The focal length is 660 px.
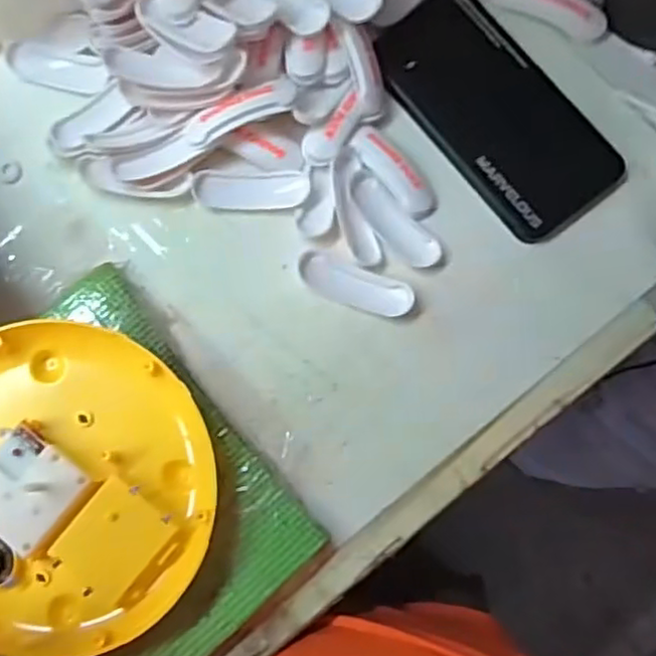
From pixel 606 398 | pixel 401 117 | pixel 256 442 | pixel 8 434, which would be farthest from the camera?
pixel 606 398

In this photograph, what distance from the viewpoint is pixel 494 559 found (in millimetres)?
1107

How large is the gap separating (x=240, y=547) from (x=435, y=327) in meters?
0.181

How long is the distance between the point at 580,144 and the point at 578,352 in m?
0.127

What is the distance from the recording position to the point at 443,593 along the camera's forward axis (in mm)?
509

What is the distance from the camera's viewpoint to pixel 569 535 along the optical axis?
1.137 meters

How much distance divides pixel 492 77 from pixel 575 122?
57mm

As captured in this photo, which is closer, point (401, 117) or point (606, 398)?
point (401, 117)

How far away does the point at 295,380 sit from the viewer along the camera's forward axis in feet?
1.334

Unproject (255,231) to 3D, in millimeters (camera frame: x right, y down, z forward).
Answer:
(-50, -56, 428)

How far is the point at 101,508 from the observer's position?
336 mm

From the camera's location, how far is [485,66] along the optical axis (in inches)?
18.12

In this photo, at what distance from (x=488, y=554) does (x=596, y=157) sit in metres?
0.807

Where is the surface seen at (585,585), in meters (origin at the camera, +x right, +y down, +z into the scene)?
(0.408, 0.432, 1.129)

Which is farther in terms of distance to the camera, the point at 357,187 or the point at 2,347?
the point at 357,187

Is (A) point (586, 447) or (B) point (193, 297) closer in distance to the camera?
(B) point (193, 297)

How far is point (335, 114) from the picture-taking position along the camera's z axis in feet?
1.415

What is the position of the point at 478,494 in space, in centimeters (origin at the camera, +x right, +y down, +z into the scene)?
(23.3, 28.2, 111.3)

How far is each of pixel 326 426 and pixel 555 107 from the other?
23.9 centimetres

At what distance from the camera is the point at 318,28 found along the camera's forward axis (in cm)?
42.0

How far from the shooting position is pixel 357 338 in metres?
0.416

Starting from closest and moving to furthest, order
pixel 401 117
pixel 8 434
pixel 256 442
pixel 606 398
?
pixel 8 434 → pixel 256 442 → pixel 401 117 → pixel 606 398

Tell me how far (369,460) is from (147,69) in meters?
0.269
